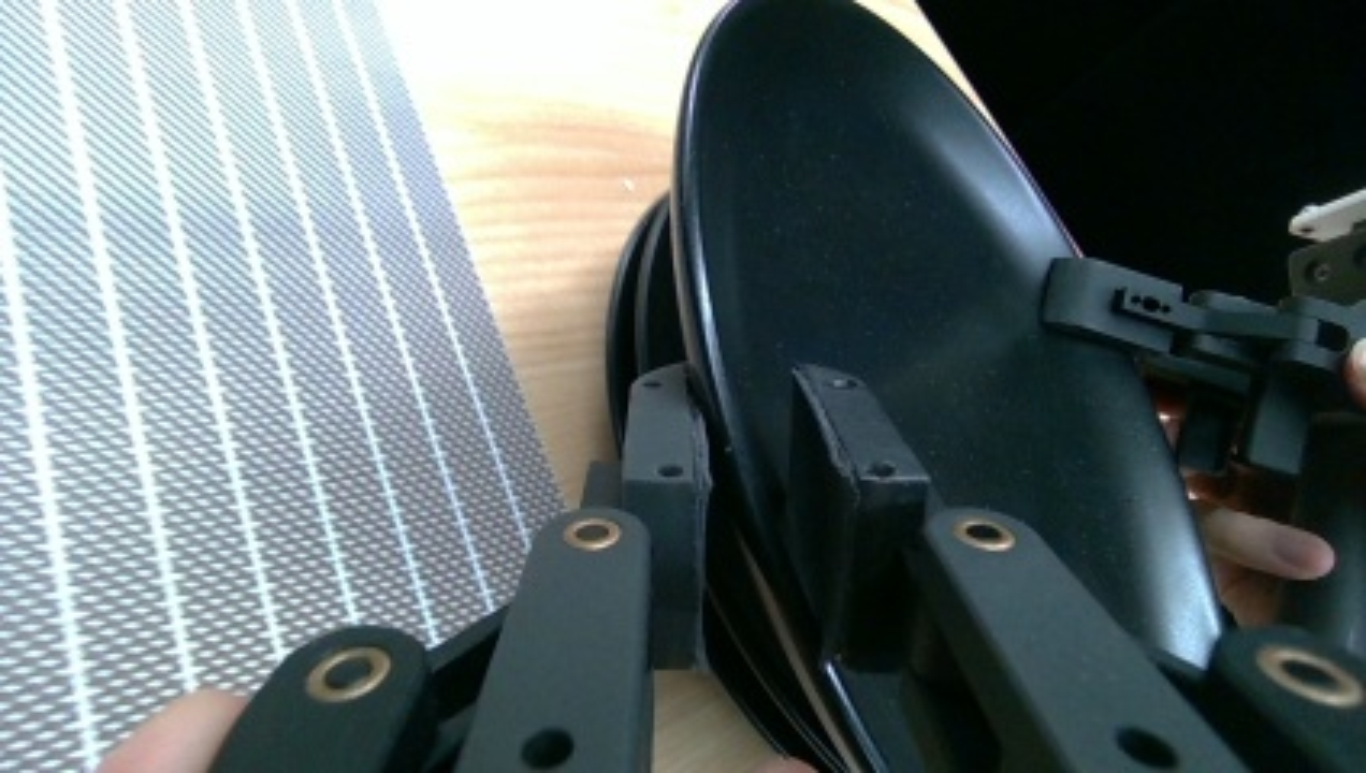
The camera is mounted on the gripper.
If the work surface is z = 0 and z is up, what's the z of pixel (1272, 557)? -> Its height is 3.0 inches.
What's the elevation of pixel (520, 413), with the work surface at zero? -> It's 0.0 inches up.
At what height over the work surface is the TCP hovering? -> I'd estimate 2.7 inches.
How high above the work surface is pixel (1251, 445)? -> It's 3.4 inches up.
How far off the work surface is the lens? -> The camera is at 5.7 inches.
